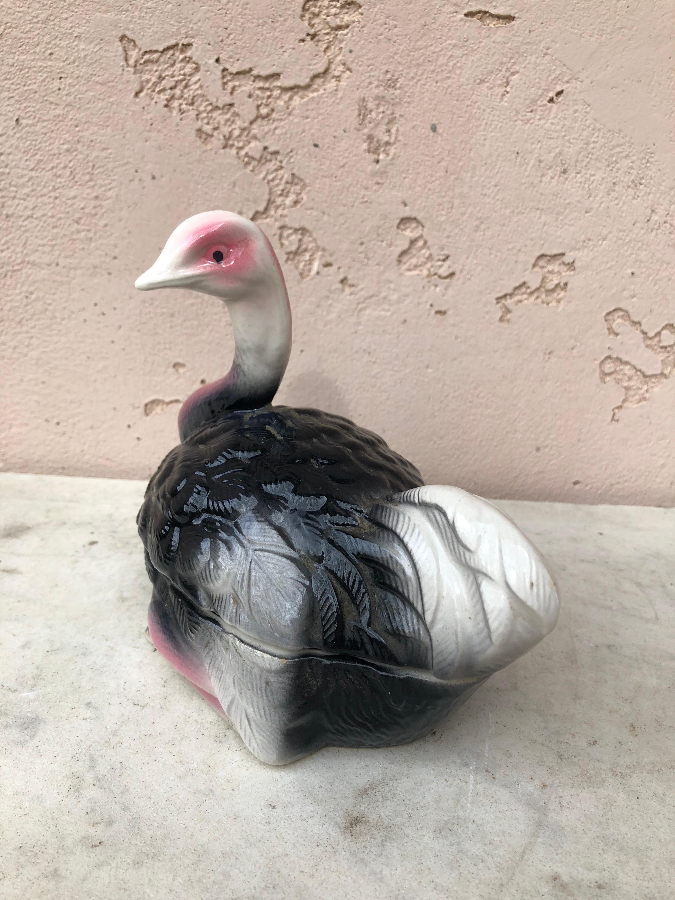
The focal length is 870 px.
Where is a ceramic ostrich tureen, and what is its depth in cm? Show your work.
Pixel: (316, 545)
Opposite edges: (158, 261), (419, 734)
Size in the image = √((419 − 158)² + (734 − 261)²) = 540 px
Actual size ≈ 22.5 cm
Distance = focal length × actual size / size in the image = 870 × 22.5 / 540 = 36.2 cm
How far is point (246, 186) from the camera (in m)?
0.529
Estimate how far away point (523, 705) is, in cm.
41.7
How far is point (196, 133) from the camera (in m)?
0.517
